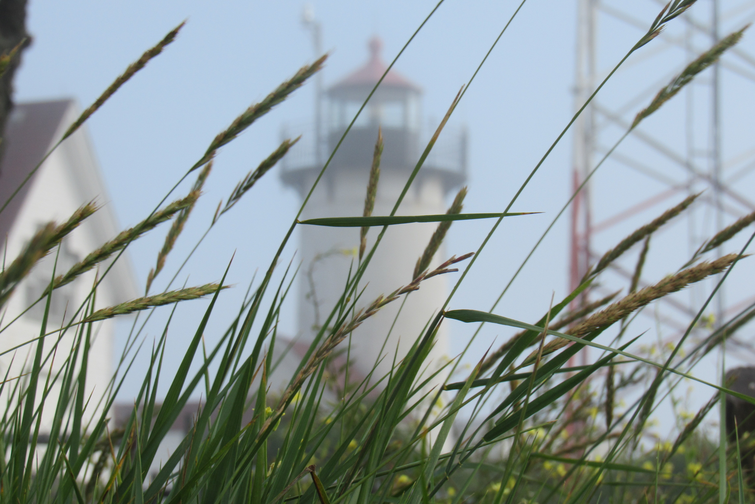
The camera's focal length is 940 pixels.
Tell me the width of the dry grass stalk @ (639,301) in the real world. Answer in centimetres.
about 1cm
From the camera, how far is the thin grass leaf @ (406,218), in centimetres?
about 62cm
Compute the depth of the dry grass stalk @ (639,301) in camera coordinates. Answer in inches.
about 24in
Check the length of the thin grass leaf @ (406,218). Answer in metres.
about 0.16m
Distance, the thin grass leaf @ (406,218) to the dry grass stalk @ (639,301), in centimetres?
about 16cm
